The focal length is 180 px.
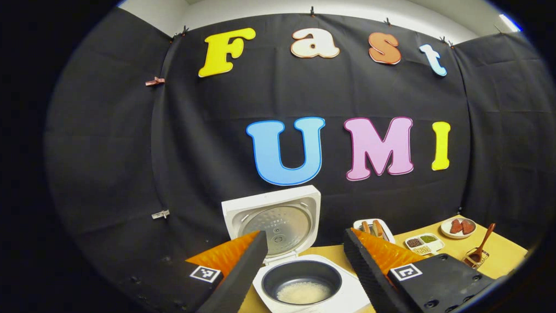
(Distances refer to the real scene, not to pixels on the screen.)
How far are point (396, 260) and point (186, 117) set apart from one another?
0.887 metres

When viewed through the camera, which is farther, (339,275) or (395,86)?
(395,86)

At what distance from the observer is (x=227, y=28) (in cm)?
71.7

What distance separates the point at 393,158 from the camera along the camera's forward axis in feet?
2.186

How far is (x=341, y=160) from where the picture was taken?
0.694 meters

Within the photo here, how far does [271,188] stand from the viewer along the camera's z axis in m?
0.719

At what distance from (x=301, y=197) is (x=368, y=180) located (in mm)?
453

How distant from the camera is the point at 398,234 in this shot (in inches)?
26.22

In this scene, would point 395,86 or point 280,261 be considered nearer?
point 280,261

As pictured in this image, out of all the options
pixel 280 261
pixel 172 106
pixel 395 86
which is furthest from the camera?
pixel 172 106

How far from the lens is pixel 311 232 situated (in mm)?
460

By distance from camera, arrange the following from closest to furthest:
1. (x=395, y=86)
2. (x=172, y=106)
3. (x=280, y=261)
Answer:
(x=280, y=261) → (x=395, y=86) → (x=172, y=106)

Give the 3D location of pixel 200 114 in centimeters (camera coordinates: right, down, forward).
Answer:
(-36.5, -21.6, 73.5)

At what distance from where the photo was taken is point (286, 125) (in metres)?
0.709

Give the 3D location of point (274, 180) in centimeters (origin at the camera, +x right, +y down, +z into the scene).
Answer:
(-1.5, 11.3, 71.6)

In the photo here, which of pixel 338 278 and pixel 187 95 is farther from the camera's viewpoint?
pixel 187 95

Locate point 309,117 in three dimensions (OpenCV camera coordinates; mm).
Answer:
(129, -186, 700)

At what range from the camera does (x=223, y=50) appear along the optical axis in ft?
2.365

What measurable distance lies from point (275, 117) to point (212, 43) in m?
0.627

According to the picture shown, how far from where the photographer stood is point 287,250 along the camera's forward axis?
0.445m

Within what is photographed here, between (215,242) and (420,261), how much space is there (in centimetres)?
90.3

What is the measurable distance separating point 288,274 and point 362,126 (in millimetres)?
700

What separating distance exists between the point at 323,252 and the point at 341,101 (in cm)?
76.2
